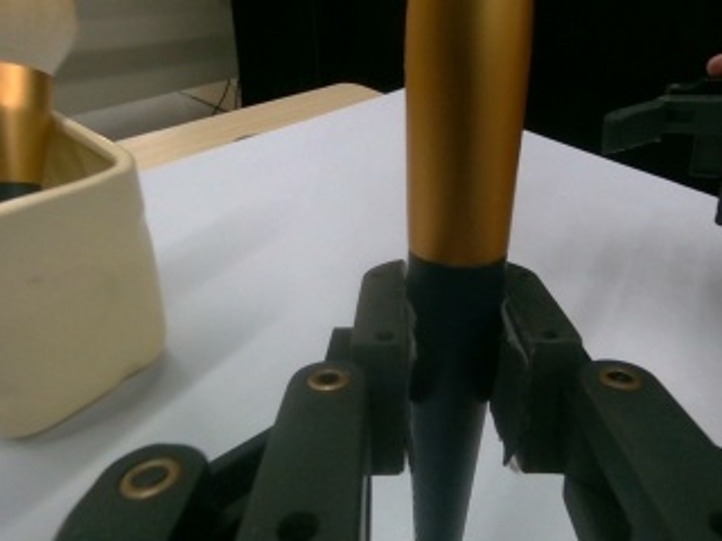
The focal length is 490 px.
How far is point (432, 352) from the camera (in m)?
0.081
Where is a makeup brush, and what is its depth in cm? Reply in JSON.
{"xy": [5, 39], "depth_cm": 18.3}
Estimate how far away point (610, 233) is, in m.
0.426
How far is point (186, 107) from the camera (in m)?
1.887
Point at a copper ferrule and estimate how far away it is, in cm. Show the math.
Location: (5, 89)
Edge pixels: (5, 64), (5, 181)
Size in pixels = 181 - 64 = 117 px
Actual size ≈ 4.5 cm
Distance from the camera = focal length × actual size / size in pixels = 490 × 4.5 / 117 = 18.8 cm
